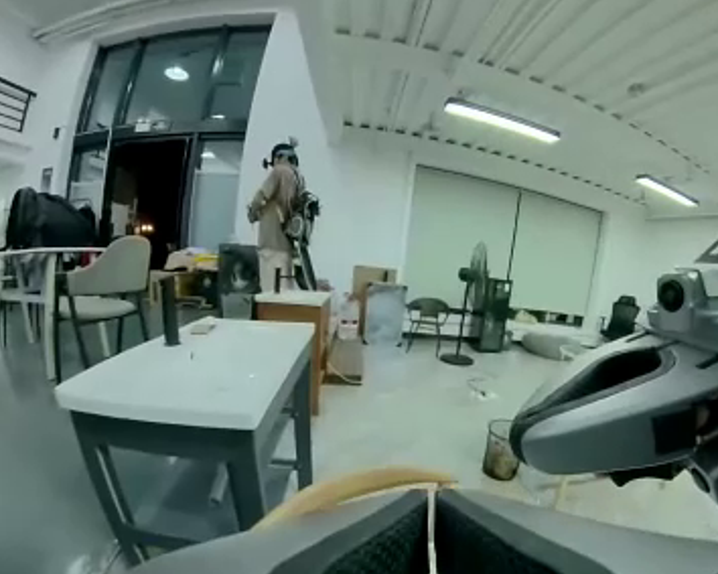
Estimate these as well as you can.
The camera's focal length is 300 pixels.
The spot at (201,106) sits 4.40 meters from the camera.
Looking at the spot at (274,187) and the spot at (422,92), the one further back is the spot at (422,92).
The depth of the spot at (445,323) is 4.20 meters.
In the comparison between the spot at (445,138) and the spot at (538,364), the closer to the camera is the spot at (538,364).
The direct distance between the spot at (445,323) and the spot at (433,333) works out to 0.23 meters.
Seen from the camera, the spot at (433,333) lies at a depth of 4.18 meters.
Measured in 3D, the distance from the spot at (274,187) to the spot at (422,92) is 1.89 meters.
